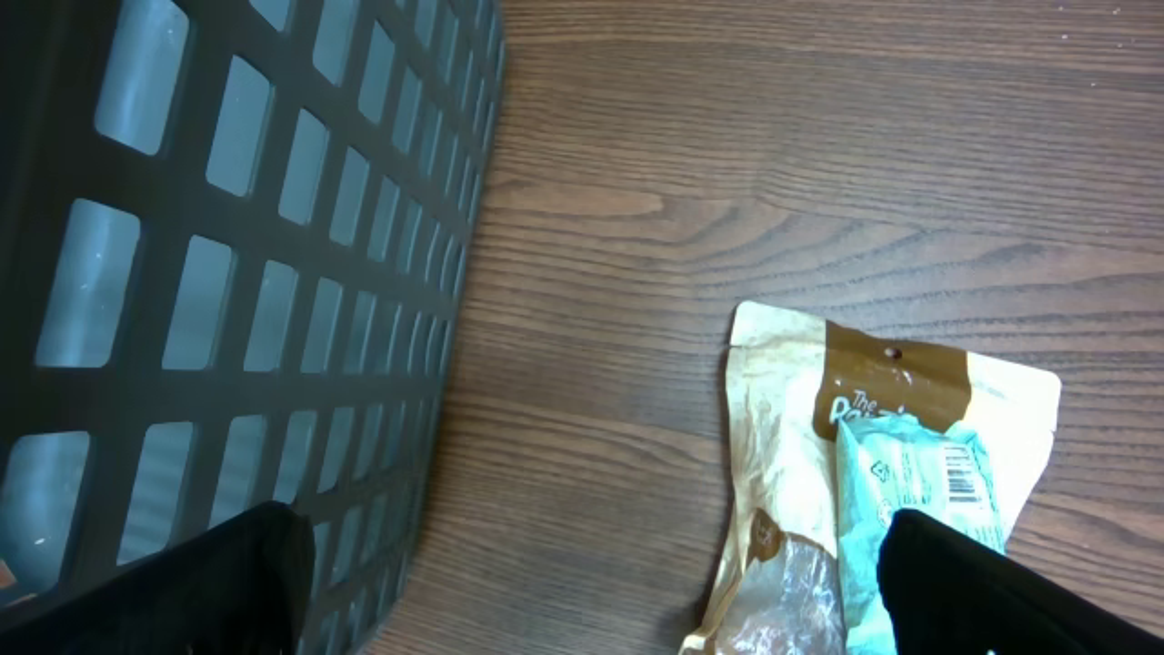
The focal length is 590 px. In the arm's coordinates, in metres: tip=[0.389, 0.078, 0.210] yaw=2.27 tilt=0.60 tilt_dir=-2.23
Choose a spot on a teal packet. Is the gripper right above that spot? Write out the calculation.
Teal packet: pixel (912, 466)
Going straight down, the gripper lands at: (640, 446)
Error right in the picture ≈ 0.115 m
Error up in the picture ≈ -0.003 m
Picture right, in the arm's axes = (cos(yaw), sin(yaw)) = (cos(2.27), sin(2.27)) = (-0.644, 0.765)
Picture up, in the arm's axes = (-sin(yaw), cos(yaw)) = (-0.765, -0.644)
Move = error right * picture right + error up * picture up = 0.115 * (-0.644, 0.765) + (-0.003) * (-0.765, -0.644) = (-0.072, 0.090) m
Target = tip + move = (0.389, 0.078) + (-0.072, 0.090) = (0.317, 0.168) m
Distance to move = sqrt((-0.072)^2 + 0.090^2) = 0.115 m
Lined up (within 0.02 m)? 0.115 >= 0.02, so no
